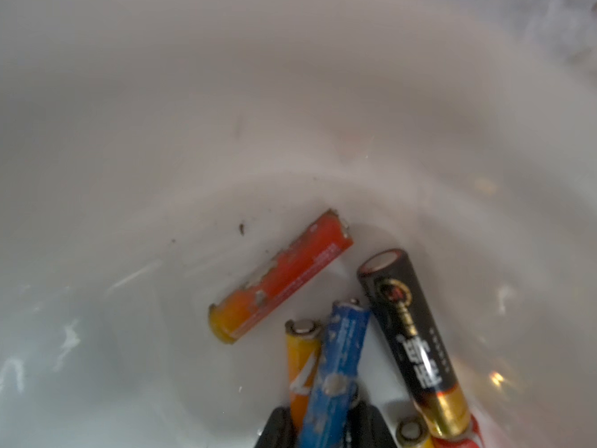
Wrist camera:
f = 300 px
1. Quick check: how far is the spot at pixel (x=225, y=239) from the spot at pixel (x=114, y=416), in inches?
2.5
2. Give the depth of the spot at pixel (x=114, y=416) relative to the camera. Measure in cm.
9.5
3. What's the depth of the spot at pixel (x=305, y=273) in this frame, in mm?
81
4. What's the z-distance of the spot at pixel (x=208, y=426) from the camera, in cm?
9.3
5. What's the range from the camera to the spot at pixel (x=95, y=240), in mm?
88
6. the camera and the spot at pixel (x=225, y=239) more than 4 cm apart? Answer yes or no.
Yes
